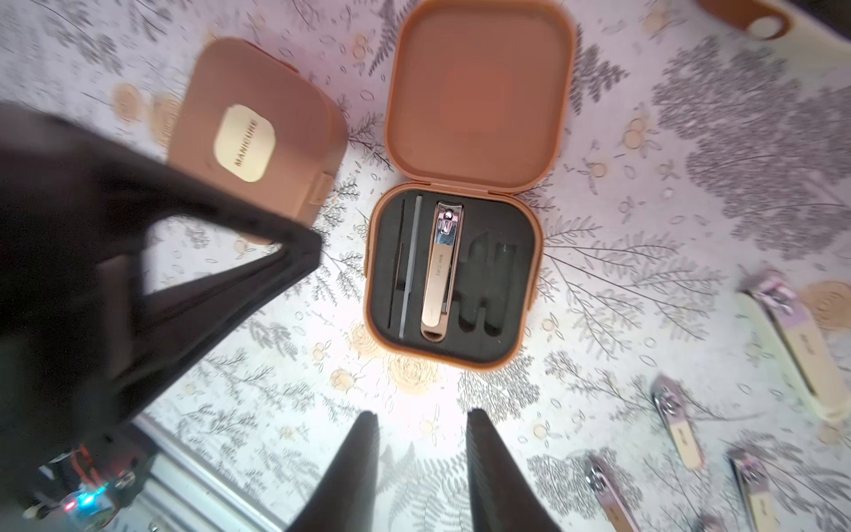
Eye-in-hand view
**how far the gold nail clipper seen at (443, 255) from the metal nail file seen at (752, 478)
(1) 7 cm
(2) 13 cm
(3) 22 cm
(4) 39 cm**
(3) 22 cm

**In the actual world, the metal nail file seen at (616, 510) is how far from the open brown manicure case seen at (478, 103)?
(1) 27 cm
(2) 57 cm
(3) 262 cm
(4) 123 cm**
(1) 27 cm

